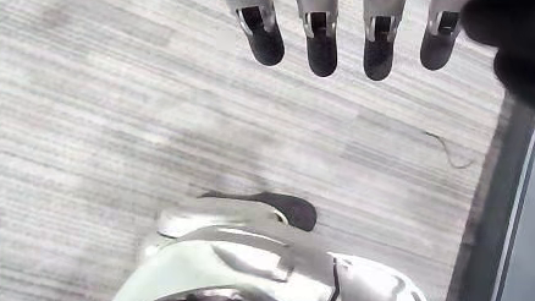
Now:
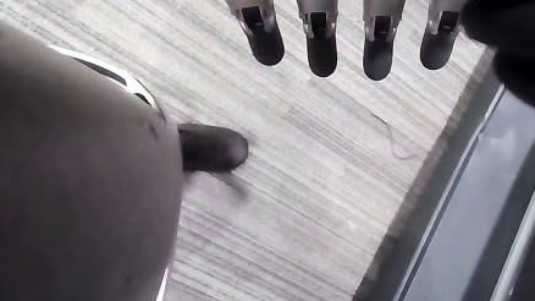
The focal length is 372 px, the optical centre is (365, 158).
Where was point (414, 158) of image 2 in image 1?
[473, 164]
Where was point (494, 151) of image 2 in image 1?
out of view
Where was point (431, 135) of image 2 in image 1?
[485, 137]
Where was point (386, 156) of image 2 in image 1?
[445, 168]
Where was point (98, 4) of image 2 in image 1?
[162, 98]
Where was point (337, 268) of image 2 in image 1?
[423, 285]
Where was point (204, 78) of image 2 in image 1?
[266, 139]
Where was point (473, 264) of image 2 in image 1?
out of view
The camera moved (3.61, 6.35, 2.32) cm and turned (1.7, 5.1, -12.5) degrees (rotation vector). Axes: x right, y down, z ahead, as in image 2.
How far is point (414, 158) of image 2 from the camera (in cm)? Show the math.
In image 1: (473, 164)
Lens distortion: small
Without the rotation = (473, 164) rotated by (-1.7, -5.1, 12.5) degrees = (433, 194)
Disparity in y = 194 − 158 = 36 px
Pixels from centre = 194 − 158 = 36 px
Depth = (focal length × move down − pixels from centre × move ahead) / disparity = (372 × 6.35 − 36 × 2.32) / 36 = (2362.2 − 83.52) / 36 = 2278.68 / 36 = 63.3 cm
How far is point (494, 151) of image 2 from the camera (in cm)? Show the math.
In image 1: out of view, so can't triangulate
Depth ≈ 56.4 cm
